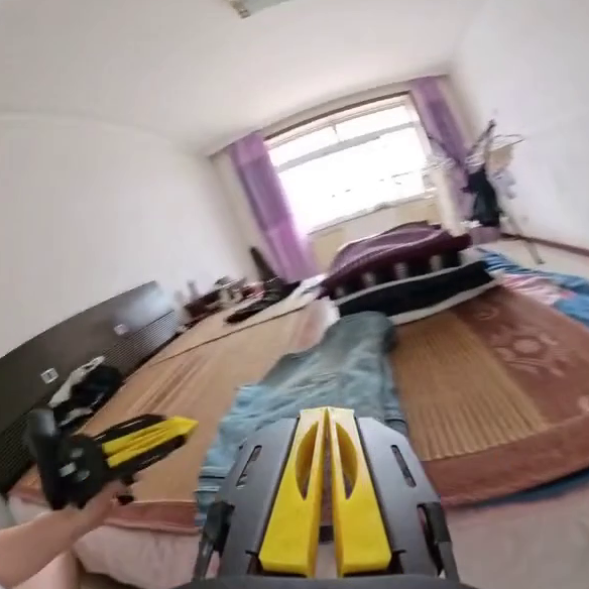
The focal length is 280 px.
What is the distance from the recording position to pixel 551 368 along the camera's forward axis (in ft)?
1.36

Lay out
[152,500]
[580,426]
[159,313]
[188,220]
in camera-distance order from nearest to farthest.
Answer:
[580,426] → [152,500] → [159,313] → [188,220]

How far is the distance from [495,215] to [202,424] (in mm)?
4064

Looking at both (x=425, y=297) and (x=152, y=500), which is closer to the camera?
(x=152, y=500)

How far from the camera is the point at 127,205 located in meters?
3.49

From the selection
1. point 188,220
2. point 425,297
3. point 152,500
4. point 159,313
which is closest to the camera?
point 152,500

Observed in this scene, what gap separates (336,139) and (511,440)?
21.081 ft

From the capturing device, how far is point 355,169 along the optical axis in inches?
226.83

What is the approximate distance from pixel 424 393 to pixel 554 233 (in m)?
4.95

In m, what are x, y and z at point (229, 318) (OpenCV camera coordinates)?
(-0.531, 0.177, 2.321)

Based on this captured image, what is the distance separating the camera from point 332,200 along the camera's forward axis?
6.05 meters

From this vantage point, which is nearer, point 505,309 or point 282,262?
point 505,309

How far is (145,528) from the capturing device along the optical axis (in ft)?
1.53

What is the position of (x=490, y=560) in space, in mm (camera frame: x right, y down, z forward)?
(249, 317, 191)

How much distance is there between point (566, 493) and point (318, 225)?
6.27 meters

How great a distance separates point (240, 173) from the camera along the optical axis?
19.870 feet

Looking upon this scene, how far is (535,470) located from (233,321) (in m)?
2.20

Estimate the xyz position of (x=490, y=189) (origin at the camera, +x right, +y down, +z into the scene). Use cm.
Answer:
(244.2, -154.5, 314.5)

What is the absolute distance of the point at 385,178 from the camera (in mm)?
5632

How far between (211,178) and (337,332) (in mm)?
6078

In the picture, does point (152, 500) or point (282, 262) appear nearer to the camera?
point (152, 500)

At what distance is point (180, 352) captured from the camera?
2.08 metres

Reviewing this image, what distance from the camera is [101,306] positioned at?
2.63 m
